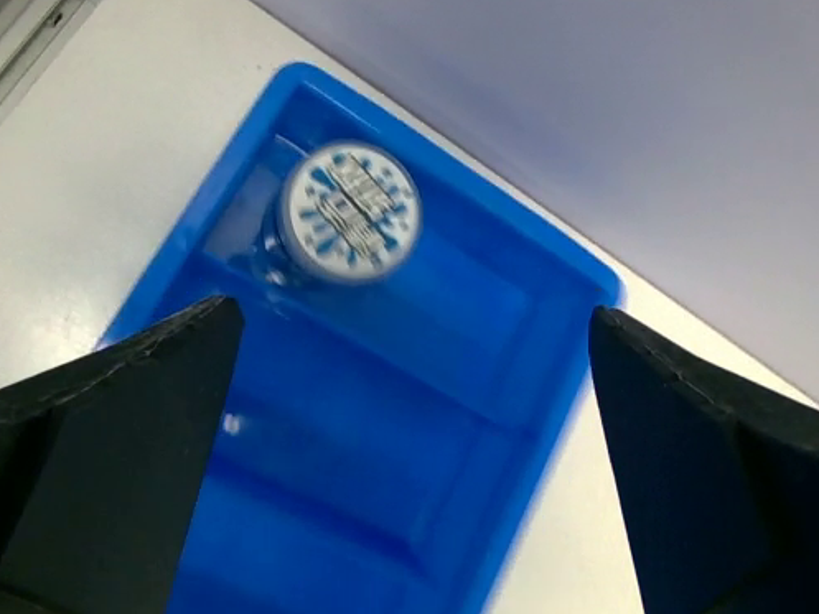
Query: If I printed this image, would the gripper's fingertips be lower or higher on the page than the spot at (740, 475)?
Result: Higher.
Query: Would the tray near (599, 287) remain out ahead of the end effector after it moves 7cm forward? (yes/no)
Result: Yes.
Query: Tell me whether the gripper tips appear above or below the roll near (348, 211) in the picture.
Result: Below.
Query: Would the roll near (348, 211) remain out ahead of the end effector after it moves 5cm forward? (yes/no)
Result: Yes.
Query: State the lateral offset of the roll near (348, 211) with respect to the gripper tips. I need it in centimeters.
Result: 3.5cm left.
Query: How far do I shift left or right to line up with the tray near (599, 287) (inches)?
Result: 3.4in right.
